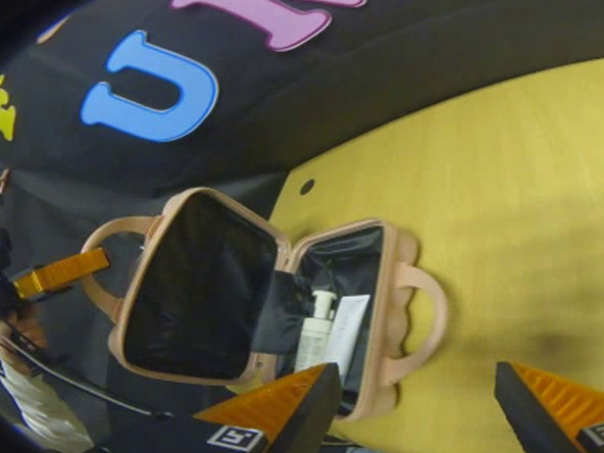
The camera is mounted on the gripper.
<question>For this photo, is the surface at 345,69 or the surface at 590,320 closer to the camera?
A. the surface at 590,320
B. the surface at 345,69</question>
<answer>A</answer>
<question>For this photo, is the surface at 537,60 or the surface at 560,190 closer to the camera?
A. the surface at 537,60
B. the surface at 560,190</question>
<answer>B</answer>
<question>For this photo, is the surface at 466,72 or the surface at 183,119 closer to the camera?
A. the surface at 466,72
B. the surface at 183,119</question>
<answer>A</answer>
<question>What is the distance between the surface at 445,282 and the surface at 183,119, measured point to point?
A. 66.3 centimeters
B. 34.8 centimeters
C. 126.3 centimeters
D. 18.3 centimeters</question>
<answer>A</answer>
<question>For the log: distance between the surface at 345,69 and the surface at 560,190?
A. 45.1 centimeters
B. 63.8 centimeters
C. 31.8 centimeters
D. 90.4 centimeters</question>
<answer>A</answer>
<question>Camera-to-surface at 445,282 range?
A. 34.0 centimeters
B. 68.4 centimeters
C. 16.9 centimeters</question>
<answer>A</answer>
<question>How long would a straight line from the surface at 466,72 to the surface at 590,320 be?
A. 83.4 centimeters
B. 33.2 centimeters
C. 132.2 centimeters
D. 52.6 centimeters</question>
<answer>D</answer>
